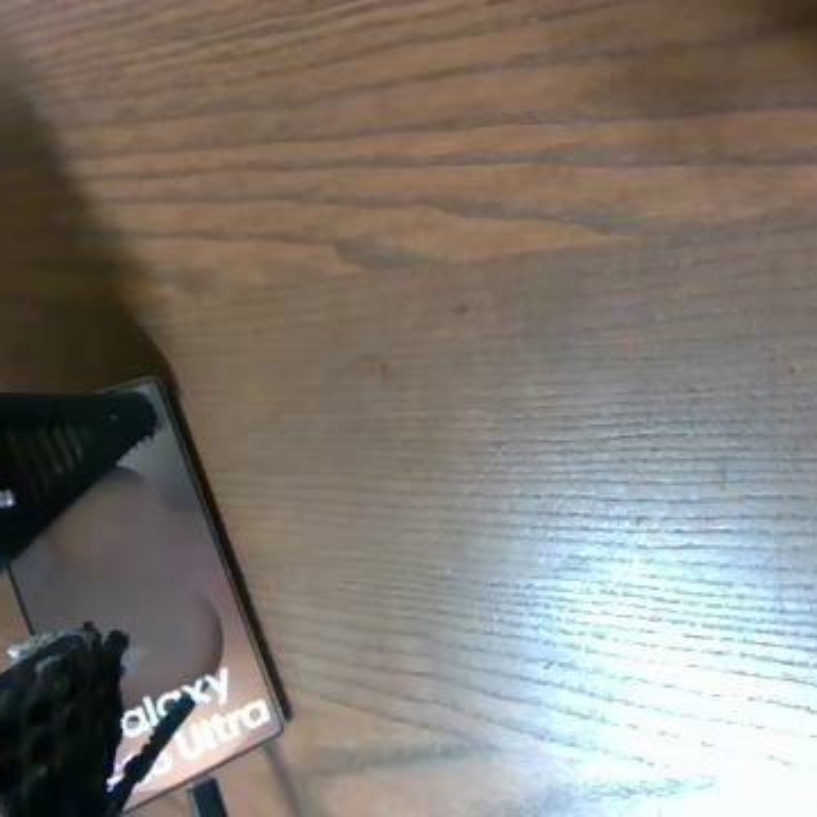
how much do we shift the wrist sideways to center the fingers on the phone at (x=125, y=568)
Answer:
left by 14.0 cm
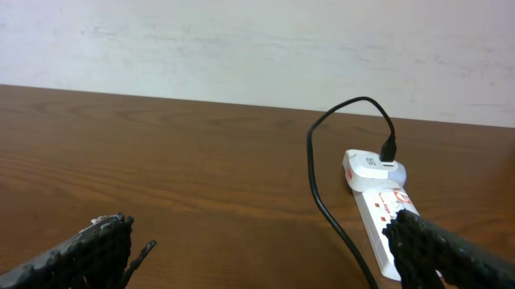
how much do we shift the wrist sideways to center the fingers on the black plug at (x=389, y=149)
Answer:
right by 16.9 cm
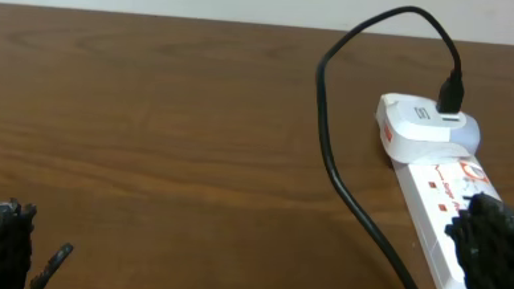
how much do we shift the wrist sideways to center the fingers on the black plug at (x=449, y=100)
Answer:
right by 16.6 cm
